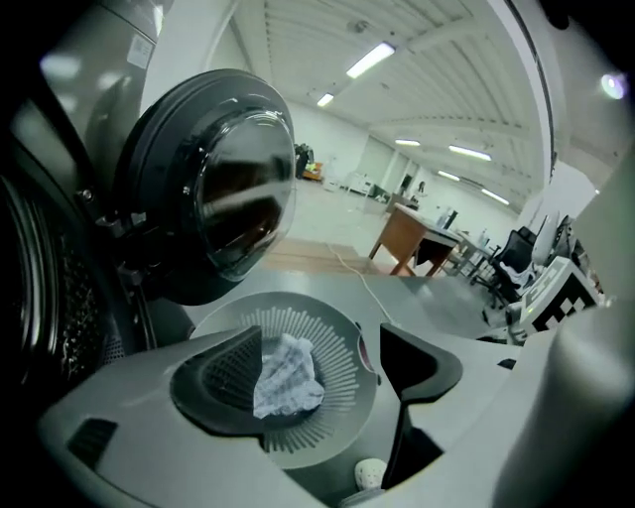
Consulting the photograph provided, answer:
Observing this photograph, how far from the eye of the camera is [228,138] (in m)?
0.142

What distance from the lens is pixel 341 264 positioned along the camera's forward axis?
3.898 feet

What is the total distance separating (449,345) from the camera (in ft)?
2.086

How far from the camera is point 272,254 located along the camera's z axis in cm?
104.5

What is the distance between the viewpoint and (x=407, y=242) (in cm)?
101.4

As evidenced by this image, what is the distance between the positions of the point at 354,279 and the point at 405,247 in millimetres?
475

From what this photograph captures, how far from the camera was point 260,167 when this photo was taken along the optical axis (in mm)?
235

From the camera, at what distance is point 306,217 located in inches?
90.56

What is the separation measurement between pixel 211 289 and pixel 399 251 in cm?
116.3

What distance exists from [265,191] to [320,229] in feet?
5.966

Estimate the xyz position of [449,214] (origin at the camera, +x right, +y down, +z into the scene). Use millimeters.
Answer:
(965, -290, 910)

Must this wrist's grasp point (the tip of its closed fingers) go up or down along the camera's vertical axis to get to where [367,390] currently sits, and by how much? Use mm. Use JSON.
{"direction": "down", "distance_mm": 214}

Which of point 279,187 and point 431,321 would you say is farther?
point 431,321

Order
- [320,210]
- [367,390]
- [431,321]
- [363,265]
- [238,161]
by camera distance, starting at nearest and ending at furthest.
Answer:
1. [238,161]
2. [367,390]
3. [431,321]
4. [363,265]
5. [320,210]

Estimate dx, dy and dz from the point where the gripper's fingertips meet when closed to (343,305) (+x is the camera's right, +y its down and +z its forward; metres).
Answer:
(0.103, 0.205, 0.609)

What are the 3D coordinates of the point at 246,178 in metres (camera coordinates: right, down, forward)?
(-0.120, -0.121, 0.212)

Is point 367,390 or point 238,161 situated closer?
point 238,161

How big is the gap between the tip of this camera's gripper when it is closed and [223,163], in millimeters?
218

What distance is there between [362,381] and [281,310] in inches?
9.91

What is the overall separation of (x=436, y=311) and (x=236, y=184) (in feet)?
4.095

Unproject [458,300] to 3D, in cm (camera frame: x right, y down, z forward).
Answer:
(127.7, 43.7, 107.5)

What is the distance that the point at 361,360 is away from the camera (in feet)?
0.936

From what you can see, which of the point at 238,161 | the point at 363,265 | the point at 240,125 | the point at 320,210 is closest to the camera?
the point at 240,125

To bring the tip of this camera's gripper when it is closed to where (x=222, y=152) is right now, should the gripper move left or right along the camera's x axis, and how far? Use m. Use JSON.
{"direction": "left", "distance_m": 0.129}

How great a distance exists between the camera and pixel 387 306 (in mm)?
791

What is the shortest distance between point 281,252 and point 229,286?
0.804 m

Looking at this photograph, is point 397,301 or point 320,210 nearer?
point 397,301
